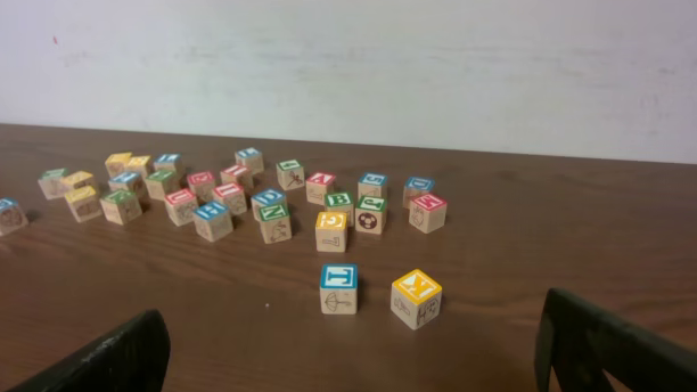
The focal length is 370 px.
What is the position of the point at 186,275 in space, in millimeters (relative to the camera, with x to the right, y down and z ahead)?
(-160, 78, 361)

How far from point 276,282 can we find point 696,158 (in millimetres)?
625

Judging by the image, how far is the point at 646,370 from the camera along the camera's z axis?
0.200 ft

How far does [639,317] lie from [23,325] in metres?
0.52

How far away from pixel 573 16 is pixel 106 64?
757 millimetres

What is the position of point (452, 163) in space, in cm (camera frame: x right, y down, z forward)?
(15.8, -4.9, 56.3)

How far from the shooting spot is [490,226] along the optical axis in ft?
1.39

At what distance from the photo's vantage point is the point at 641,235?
1.327 ft

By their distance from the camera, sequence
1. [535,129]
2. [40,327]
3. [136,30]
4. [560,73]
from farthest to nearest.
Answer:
[136,30]
[535,129]
[560,73]
[40,327]

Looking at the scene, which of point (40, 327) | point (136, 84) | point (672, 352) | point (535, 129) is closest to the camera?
point (672, 352)

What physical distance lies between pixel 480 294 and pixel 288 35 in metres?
0.46

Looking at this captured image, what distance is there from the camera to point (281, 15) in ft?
1.83

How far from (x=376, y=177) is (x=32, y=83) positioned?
0.73 metres

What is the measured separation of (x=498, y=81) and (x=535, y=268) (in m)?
0.30

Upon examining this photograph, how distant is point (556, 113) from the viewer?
55.1 centimetres

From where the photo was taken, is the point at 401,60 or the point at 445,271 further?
the point at 401,60

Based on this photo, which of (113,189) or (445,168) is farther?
(445,168)

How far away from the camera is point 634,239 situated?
1.302 ft

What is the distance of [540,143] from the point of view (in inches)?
22.73

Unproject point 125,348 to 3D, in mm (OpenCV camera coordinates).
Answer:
(-46, 31, 75)

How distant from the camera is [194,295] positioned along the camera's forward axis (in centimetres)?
33.6

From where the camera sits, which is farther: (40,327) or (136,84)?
(136,84)

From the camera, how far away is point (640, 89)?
51.5cm
